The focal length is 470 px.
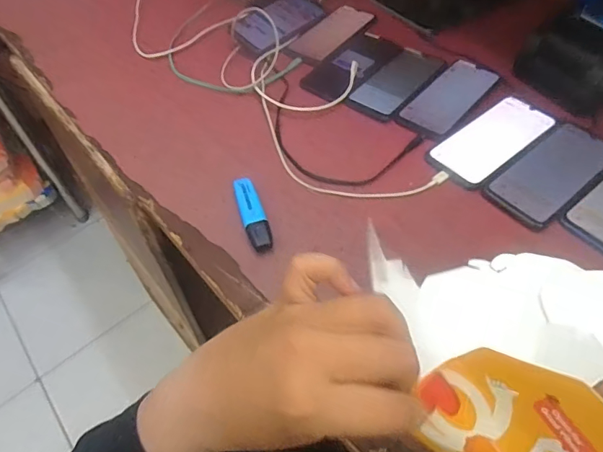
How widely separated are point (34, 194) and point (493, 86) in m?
1.300

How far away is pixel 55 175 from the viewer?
4.580 feet

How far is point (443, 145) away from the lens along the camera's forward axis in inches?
22.86

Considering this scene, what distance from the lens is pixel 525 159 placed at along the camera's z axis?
0.553 m

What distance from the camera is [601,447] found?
22.0cm

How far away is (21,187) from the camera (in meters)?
1.331

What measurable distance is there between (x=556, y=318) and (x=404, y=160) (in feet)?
0.828

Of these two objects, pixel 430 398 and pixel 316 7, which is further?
pixel 316 7

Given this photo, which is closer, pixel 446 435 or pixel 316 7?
pixel 446 435

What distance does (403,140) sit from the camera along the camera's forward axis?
59.3cm

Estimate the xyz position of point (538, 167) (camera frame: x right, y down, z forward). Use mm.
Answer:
(276, -69, 542)

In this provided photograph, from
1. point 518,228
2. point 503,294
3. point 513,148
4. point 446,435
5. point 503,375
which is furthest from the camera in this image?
point 513,148

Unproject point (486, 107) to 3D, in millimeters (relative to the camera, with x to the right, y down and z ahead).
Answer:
(244, -157, 609)

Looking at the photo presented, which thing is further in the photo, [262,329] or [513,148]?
[513,148]

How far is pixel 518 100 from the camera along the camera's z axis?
2.013 feet

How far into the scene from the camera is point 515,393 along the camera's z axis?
24.5 centimetres

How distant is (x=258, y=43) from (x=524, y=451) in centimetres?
64.8

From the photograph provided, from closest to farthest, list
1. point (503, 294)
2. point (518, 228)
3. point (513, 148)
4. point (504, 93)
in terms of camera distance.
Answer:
1. point (503, 294)
2. point (518, 228)
3. point (513, 148)
4. point (504, 93)

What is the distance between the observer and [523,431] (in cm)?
24.9

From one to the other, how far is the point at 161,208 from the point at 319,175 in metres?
0.193

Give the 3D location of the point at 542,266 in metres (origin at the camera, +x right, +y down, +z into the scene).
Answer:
(0.228, 0.037, 0.445)

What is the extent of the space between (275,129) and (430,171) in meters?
0.211

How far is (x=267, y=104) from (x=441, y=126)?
23.8 centimetres
